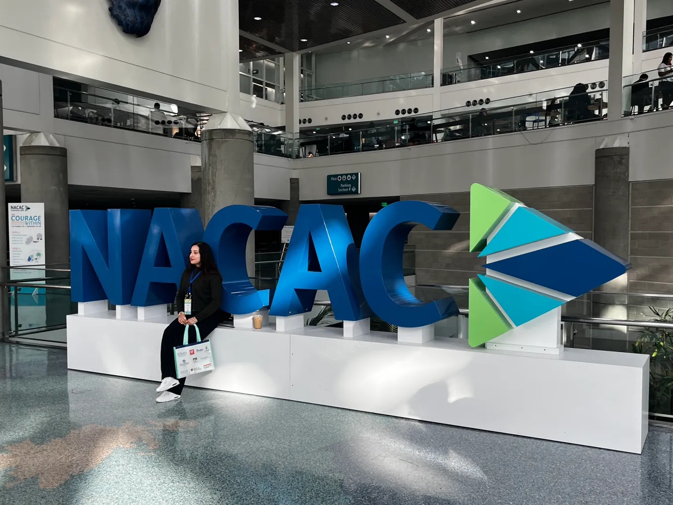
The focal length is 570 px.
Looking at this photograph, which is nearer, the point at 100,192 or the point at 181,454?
the point at 181,454

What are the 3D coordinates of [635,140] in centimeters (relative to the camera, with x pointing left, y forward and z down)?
(-632, 1202, -237)

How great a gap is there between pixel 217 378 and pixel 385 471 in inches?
98.9

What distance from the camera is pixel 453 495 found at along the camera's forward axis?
3379mm

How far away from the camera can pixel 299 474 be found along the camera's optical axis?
145 inches

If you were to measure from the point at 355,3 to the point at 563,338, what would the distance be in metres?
14.8

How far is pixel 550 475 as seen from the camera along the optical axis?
12.1 ft

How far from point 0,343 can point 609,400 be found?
8.01 m

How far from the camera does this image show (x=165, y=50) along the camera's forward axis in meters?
10.8

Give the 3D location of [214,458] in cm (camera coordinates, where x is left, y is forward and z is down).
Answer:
(85, 397, 144)

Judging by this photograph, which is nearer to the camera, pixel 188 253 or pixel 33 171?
pixel 188 253

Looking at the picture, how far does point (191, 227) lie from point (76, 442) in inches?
99.3

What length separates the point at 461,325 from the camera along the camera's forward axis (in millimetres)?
5469

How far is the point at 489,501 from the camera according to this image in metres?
3.31

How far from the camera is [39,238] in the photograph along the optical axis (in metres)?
10.0

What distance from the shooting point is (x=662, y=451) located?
409 centimetres

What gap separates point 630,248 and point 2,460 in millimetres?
12023

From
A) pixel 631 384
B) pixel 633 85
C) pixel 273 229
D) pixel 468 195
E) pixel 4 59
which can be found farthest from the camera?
pixel 468 195

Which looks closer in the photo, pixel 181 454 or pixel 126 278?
pixel 181 454

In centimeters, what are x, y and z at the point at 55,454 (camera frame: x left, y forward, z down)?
(199, 403, 143)

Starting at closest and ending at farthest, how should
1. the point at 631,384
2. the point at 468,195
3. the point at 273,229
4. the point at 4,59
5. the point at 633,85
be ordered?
1. the point at 631,384
2. the point at 273,229
3. the point at 4,59
4. the point at 633,85
5. the point at 468,195

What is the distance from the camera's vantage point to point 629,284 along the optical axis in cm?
1220

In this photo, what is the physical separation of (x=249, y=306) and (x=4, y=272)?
520 centimetres
